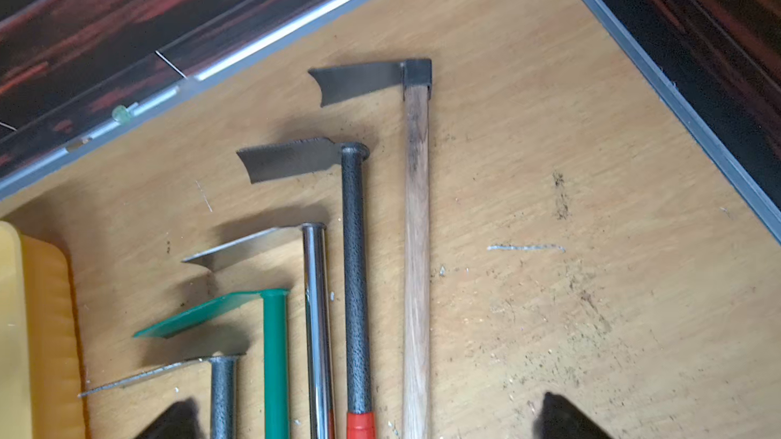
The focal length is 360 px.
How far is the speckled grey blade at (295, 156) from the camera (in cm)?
36.7
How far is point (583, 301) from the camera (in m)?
0.307
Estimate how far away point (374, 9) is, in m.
0.454
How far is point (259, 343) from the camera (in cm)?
36.6
